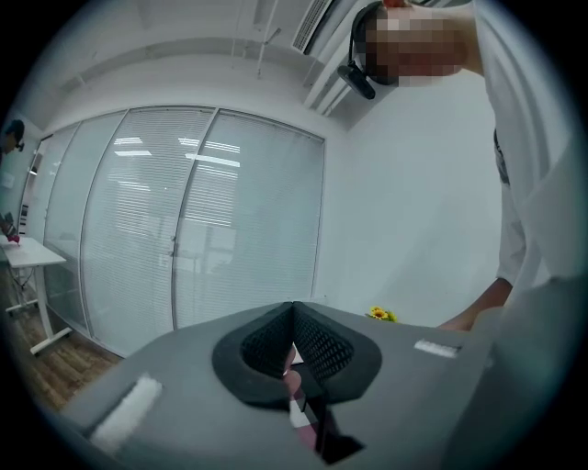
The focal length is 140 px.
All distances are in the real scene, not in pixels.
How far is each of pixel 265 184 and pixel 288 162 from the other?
12.22 inches

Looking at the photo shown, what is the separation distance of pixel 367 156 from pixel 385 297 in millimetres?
1203

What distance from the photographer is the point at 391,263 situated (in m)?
0.803

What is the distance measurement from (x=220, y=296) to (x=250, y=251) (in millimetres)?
394

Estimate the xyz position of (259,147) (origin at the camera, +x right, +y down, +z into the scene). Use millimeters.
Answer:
(-300, -744, 1054)

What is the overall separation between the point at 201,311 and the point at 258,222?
2.625 feet

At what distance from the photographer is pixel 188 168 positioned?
842 millimetres

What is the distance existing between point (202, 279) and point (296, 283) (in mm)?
713

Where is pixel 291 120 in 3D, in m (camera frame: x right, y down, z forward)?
(-0.030, -1.146, 1.168)

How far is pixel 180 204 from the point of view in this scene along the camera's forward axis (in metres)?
0.815

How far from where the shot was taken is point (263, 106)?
1.070 metres

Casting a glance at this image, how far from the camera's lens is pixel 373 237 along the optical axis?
98.3cm

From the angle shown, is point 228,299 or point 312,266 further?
point 312,266

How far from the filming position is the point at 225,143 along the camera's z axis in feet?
3.136

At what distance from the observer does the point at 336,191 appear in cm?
127.4

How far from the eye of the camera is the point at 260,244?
1.017 metres

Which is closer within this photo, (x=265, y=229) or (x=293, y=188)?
(x=265, y=229)

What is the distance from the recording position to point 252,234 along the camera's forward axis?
39.43 inches

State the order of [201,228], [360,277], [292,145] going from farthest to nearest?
[292,145]
[360,277]
[201,228]

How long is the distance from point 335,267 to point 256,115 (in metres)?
1.600

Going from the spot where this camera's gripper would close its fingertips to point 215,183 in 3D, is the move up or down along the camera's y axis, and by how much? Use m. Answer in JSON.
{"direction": "up", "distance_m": 0.437}

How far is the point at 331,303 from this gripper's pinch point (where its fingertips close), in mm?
1263

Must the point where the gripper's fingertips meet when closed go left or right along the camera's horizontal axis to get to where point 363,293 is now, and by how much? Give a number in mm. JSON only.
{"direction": "right", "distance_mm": 528}

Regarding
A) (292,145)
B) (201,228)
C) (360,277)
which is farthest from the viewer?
(292,145)

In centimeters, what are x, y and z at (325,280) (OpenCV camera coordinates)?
(27.2, 40.8, 116.8)

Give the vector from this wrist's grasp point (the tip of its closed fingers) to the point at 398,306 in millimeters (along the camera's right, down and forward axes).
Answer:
(641, 399, 582)

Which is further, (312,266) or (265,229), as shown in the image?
(312,266)
